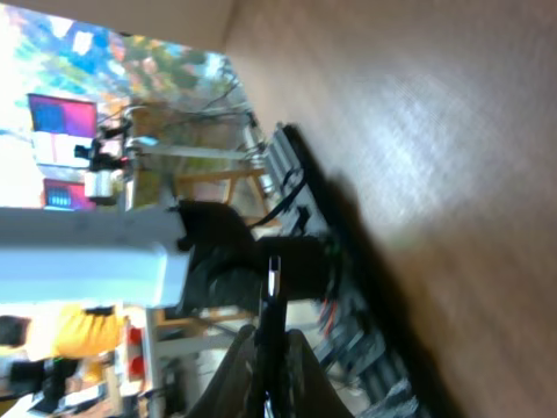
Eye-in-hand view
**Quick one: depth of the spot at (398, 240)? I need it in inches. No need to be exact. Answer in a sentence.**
The camera is separated from the spot at (398, 240) by 12 in.

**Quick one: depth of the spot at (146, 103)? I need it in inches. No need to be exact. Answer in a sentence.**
The camera is separated from the spot at (146, 103) by 99 in.

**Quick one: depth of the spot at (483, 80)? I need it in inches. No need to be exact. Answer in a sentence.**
The camera is separated from the spot at (483, 80) by 10 in.

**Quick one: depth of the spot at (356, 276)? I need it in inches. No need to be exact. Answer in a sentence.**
The camera is separated from the spot at (356, 276) by 13 in.

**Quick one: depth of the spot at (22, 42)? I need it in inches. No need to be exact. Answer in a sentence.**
The camera is separated from the spot at (22, 42) by 82 in.

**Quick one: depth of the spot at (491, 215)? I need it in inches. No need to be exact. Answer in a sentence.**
The camera is separated from the spot at (491, 215) by 10 in.

